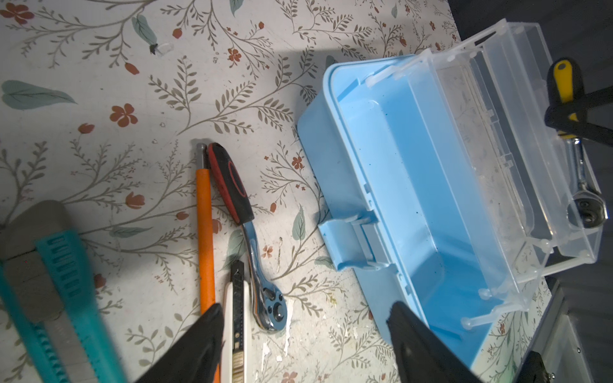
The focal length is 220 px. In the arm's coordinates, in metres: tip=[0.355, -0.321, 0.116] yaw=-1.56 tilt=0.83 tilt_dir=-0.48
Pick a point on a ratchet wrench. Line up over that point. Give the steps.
Ratchet wrench: at (269, 301)
Spot straight below the gripper: (254, 286)
Error right in the image ≈ 0.011 m
Error up in the image ≈ -0.010 m
Image right, in the arm's axes = (cos(yaw), sin(yaw)) = (cos(-1.56), sin(-1.56)) = (0.011, -1.000)
Image up, in the arm's axes = (-sin(yaw), cos(yaw)) = (1.000, 0.011)
Move = error right * image right + error up * image up = 0.011 * (0.011, -1.000) + (-0.010) * (1.000, 0.011) = (-0.010, -0.011) m
Target = tip + move = (0.355, -0.321) + (-0.010, -0.011) = (0.345, -0.332) m
Distance to move = sqrt((-0.010)^2 + (-0.011)^2) = 0.015 m
Lined up before the move (within 0.02 m)? 0.015 < 0.02, so yes
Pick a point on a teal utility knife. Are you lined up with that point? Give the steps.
Teal utility knife: at (60, 302)
Spot straight below the gripper: (254, 286)
Error right in the image ≈ -0.109 m
Error up in the image ≈ 0.001 m
Image right, in the arm's axes = (cos(yaw), sin(yaw)) = (cos(-1.56), sin(-1.56)) = (0.011, -1.000)
Image up, in the arm's axes = (-sin(yaw), cos(yaw)) = (1.000, 0.011)
Move = error right * image right + error up * image up = -0.109 * (0.011, -1.000) + 0.001 * (1.000, 0.011) = (0.000, 0.109) m
Target = tip + move = (0.355, -0.321) + (0.000, 0.109) = (0.355, -0.212) m
Distance to move = sqrt(0.000^2 + 0.109^2) = 0.109 m
Lined up (within 0.02 m)? 0.109 >= 0.02, so no
